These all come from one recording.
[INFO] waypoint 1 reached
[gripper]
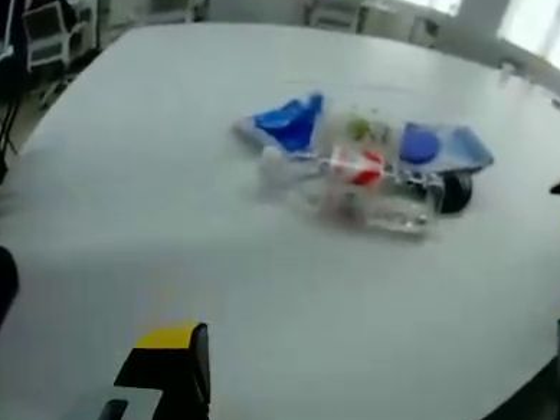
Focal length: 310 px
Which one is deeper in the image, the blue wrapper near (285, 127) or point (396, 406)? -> the blue wrapper near (285, 127)
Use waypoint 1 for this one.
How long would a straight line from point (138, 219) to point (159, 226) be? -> approximately 24 mm
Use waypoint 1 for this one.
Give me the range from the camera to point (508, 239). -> approximately 279 mm
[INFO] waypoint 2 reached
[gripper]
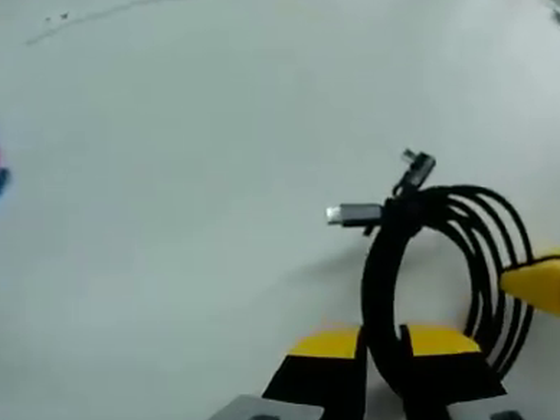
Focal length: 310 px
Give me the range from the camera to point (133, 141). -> approximately 185 mm
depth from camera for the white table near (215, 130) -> approximately 194 mm
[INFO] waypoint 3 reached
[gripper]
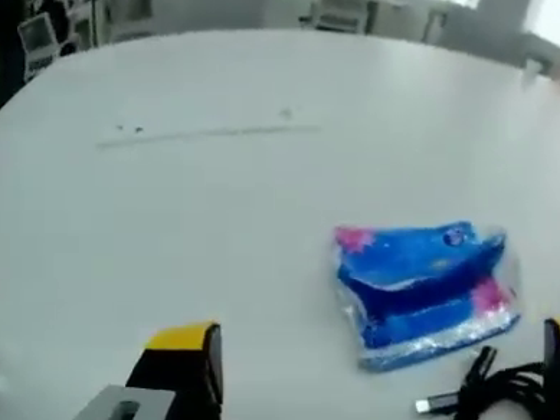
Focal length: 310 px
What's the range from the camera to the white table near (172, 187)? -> approximately 282 mm
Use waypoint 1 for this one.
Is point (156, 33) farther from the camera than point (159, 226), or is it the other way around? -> point (156, 33)
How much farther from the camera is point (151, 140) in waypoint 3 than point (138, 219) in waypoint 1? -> 73 mm
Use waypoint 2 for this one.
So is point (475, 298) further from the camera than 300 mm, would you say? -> no
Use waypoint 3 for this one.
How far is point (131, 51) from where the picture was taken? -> approximately 660 mm
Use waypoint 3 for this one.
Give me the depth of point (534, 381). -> approximately 123 mm
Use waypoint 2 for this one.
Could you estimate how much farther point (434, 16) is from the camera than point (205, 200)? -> approximately 144 mm
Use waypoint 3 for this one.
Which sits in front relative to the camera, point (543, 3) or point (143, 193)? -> point (143, 193)
